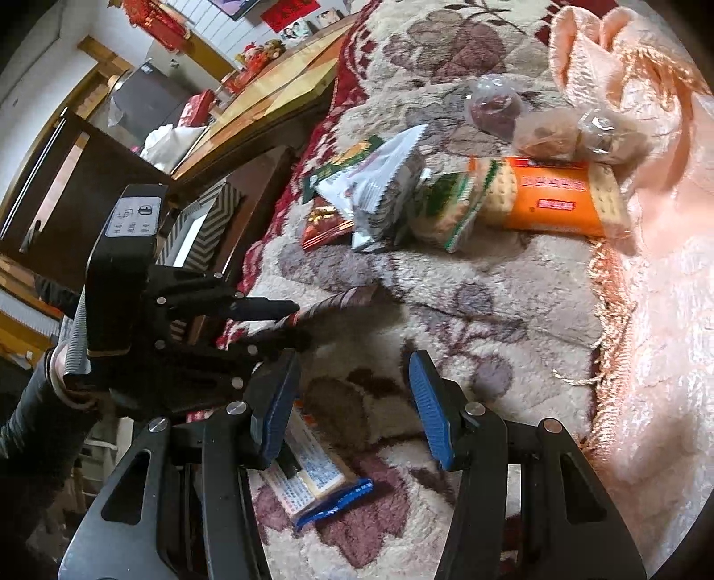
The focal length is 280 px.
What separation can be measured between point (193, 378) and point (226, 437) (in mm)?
89

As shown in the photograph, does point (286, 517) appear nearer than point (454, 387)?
No

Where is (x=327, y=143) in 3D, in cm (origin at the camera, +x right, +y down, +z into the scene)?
(-3.4, -19.1, 31.9)

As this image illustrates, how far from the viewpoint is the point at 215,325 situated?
0.996ft

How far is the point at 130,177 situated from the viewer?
1.460 feet

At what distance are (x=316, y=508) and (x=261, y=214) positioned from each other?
326 mm

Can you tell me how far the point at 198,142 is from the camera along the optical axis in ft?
3.516

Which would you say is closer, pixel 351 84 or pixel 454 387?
pixel 454 387

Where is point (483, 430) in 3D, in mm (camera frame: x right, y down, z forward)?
(37, 40, 66)

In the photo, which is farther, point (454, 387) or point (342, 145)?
point (342, 145)

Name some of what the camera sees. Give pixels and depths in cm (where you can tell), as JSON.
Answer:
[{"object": "stick", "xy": [339, 301]}, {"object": "floral blanket", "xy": [491, 277], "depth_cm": 13.9}, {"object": "wooden table", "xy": [277, 89], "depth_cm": 58.9}, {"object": "blue-edged packet", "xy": [317, 478], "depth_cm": 13.4}]

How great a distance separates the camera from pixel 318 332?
201 mm

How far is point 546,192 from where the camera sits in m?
0.133

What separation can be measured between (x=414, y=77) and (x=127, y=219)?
38.5cm

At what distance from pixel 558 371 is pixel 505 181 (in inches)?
4.86

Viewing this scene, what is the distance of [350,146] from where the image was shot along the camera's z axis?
0.278 meters

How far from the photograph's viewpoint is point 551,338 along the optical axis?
0.125m

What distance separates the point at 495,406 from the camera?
12.6 centimetres
